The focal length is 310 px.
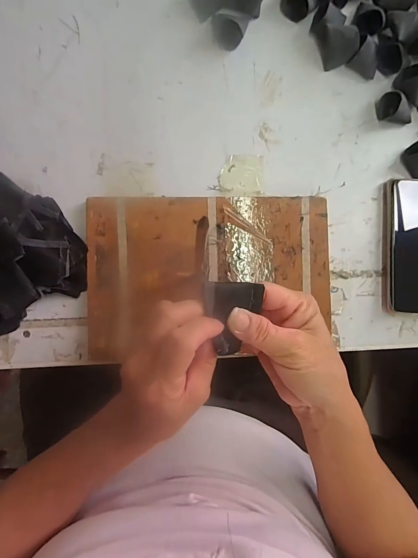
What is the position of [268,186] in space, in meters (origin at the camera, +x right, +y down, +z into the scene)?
(0.070, -0.110, 0.366)

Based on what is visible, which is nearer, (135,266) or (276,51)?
(135,266)

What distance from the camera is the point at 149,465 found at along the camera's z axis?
0.934 ft

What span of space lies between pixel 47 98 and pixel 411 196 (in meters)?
0.45

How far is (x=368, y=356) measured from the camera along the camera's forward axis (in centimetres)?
96.0

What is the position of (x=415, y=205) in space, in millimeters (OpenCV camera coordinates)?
(248, -88, 369)

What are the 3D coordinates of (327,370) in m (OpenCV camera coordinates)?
(0.083, 0.064, 0.216)

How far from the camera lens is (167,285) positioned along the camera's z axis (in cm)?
33.9

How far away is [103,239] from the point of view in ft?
1.11

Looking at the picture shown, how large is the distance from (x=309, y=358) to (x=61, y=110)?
0.38 meters

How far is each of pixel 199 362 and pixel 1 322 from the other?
0.803 feet

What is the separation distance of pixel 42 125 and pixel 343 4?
39.1 centimetres

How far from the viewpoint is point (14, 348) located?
0.34 meters

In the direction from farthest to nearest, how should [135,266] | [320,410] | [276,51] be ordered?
[276,51] → [135,266] → [320,410]

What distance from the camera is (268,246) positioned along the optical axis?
35.1 centimetres

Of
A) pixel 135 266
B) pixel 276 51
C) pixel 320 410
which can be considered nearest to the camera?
pixel 320 410

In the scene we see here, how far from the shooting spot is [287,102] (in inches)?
14.73

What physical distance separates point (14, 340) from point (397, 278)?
441mm

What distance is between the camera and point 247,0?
35.9 cm

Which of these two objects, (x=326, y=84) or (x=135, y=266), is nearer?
(x=135, y=266)

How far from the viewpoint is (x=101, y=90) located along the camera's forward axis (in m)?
0.36

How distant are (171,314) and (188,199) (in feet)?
0.60
